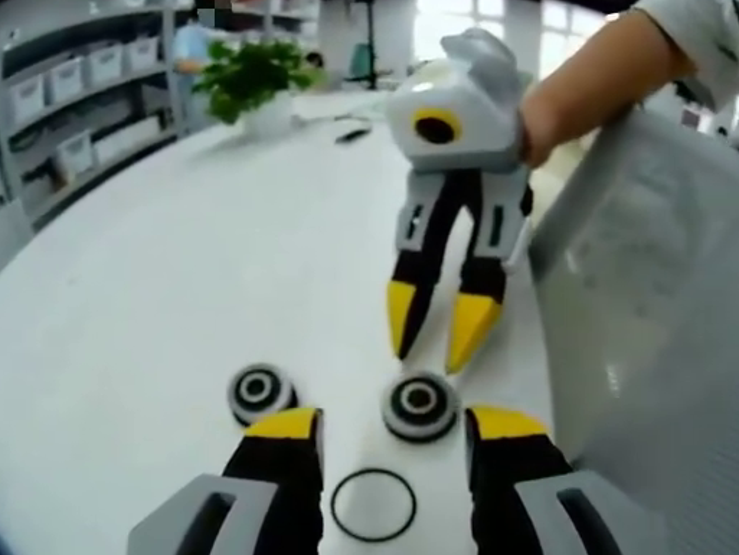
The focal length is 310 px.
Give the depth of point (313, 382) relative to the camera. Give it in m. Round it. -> 0.19 metres
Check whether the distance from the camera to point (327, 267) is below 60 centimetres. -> Yes
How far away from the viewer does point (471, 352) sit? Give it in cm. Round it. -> 16 centimetres
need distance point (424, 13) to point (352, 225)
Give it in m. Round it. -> 5.04 metres
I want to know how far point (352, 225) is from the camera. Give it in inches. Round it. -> 14 inches
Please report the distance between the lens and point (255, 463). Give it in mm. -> 70 millimetres
